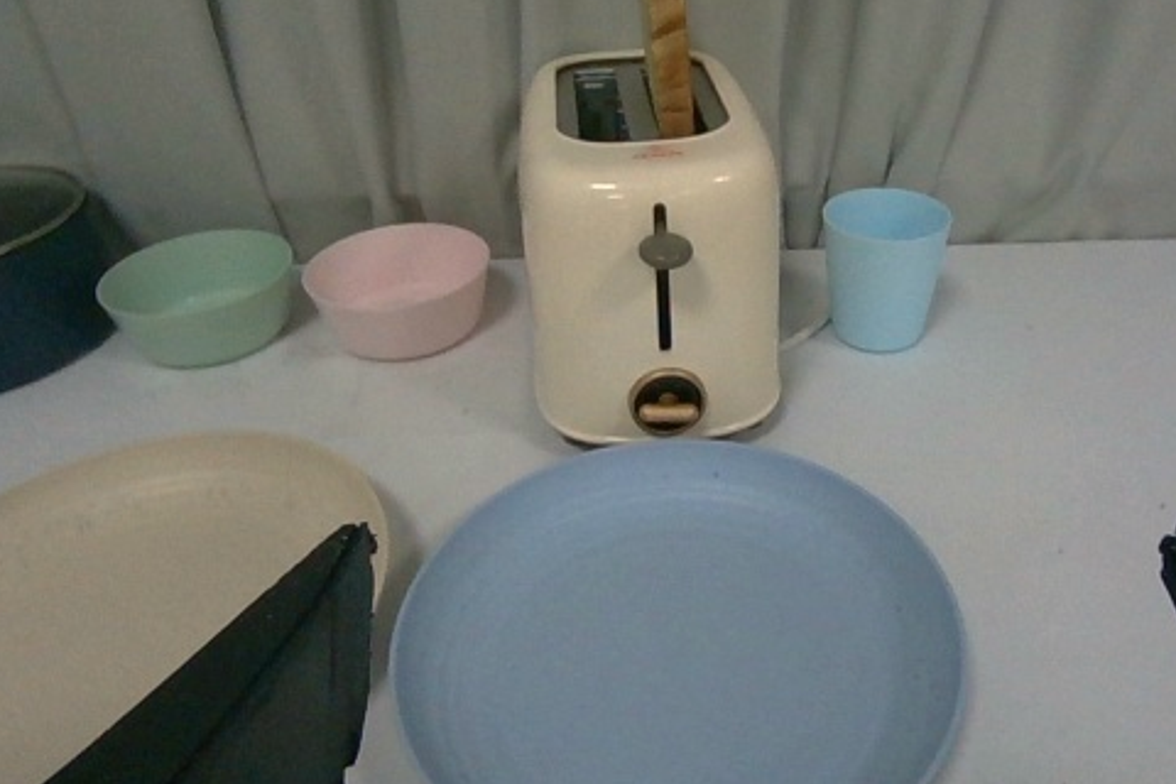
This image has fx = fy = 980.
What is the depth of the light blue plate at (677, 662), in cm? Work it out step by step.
True size ≈ 22.2 cm
Edge pixels: (393, 663), (964, 663)
Size in the image = 964 − 393 = 571 px
Depth = focal length × true size / size in the image = 980 × 22.2 / 571 = 38.1 cm
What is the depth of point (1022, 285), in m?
0.67
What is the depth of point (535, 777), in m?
0.36
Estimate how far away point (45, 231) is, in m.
0.58
